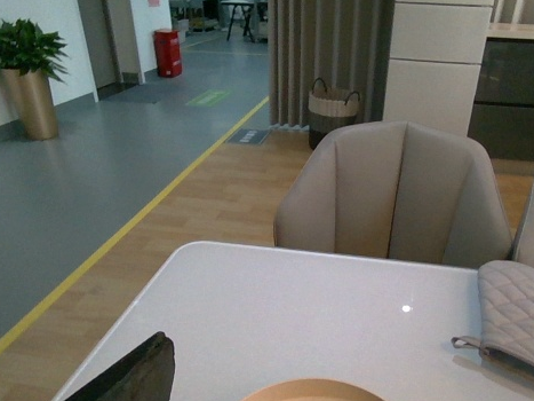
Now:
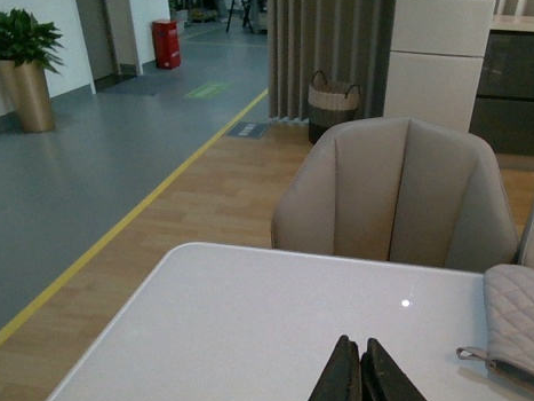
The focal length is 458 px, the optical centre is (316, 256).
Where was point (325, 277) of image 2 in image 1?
[326, 274]
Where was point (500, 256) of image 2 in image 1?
[494, 252]
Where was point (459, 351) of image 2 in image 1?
[454, 340]
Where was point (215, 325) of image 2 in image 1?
[222, 318]
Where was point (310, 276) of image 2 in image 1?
[312, 273]
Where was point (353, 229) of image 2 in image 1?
[353, 229]
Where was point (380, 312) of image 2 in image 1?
[379, 305]
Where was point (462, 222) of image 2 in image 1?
[458, 221]
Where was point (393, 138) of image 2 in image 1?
[391, 140]
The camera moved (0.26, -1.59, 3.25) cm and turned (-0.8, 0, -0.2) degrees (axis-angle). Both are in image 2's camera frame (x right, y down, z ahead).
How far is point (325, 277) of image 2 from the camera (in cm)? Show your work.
In image 1: (326, 274)
Lens distortion: small
Corrected for the turn = (326, 274) rotated by (0.8, 0, 0.2) degrees = (326, 268)
Disparity in y = 268 - 277 = -9 px, too small to triangulate
Estimated depth ~ 74.0 cm
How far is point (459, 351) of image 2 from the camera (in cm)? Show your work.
In image 1: (454, 340)
Lens distortion: small
Corrected for the turn = (454, 340) rotated by (0.8, 0, 0.2) degrees = (453, 334)
Disparity in y = 334 - 351 = -17 px
Pixels from centre = 334 - 256 = 78 px
Depth = (focal length * move down - pixels from centre * move ahead) / disparity = (458 * (-1.59) - 78 * 3.25) / (-17) = (-728.22 - 253.5) / (-17) = -981.72 / (-17) = 57.7 cm
